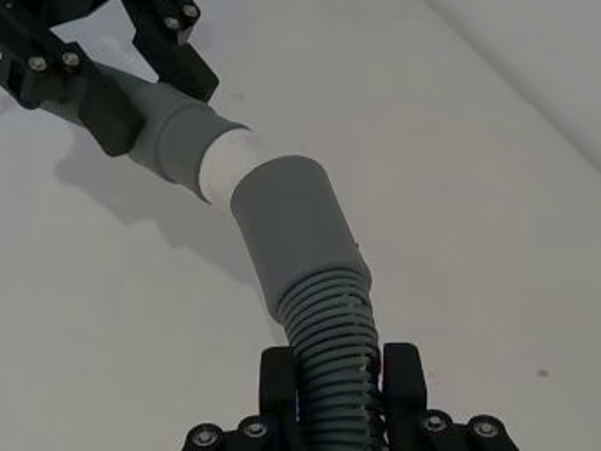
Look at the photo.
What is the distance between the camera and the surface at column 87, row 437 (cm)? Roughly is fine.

~29cm

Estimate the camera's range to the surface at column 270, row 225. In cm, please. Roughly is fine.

~18cm

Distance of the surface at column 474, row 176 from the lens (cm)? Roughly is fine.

~42cm

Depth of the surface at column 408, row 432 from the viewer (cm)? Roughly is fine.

~15cm

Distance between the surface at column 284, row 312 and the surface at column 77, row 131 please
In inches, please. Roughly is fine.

~11in

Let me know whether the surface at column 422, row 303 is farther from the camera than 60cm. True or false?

false

